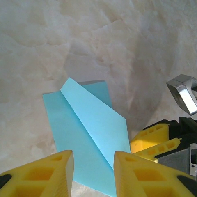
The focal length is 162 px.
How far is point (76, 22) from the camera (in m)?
0.224
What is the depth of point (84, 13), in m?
0.234
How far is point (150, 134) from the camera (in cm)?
22.8
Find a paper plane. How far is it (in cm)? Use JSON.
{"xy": [86, 123], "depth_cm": 20.1}
